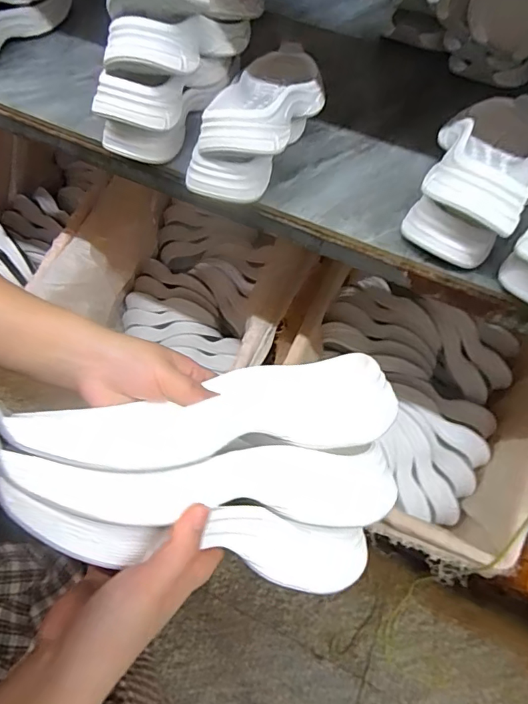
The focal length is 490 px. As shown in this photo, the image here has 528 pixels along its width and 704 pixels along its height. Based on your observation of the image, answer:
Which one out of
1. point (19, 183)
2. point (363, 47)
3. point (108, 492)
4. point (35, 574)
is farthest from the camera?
point (19, 183)

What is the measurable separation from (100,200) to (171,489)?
34.91 inches

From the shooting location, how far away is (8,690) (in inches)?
9.96

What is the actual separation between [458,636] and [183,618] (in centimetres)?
65.7

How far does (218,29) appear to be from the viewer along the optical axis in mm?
564

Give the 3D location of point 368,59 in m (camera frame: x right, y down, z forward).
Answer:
(0.156, -0.457, 0.787)

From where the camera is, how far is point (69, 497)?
26.6 cm

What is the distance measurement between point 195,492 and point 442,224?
374mm

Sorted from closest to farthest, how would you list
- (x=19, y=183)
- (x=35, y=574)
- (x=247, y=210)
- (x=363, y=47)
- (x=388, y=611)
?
(x=35, y=574) < (x=247, y=210) < (x=363, y=47) < (x=388, y=611) < (x=19, y=183)

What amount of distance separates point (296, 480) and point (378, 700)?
1094 millimetres

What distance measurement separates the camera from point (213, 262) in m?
1.341

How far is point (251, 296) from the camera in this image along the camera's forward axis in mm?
1309

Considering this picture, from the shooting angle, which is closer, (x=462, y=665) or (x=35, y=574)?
(x=35, y=574)

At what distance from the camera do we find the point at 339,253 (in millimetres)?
580

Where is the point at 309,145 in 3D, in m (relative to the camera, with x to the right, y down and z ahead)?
(0.053, -0.266, 0.643)

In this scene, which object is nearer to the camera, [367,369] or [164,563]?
[164,563]

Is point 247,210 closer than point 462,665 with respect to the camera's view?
Yes

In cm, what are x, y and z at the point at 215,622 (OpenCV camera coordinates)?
(-12.4, 63.8, 116.8)

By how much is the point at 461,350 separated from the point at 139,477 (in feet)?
3.380

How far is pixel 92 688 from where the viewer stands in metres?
0.249

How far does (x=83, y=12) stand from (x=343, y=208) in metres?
0.694

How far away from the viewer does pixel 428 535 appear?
0.861 meters

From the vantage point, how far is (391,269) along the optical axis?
571 millimetres
